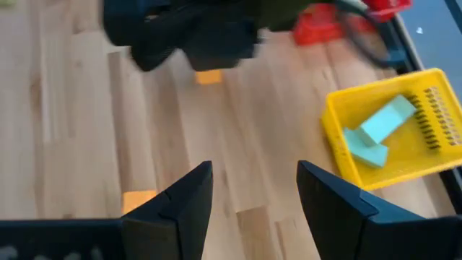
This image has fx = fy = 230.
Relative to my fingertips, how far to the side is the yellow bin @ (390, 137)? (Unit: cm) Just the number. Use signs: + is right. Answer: 19.9
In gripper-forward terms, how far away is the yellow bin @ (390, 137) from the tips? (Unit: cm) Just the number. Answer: 19.5
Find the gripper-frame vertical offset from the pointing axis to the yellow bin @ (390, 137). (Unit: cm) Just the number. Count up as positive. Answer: -6.3
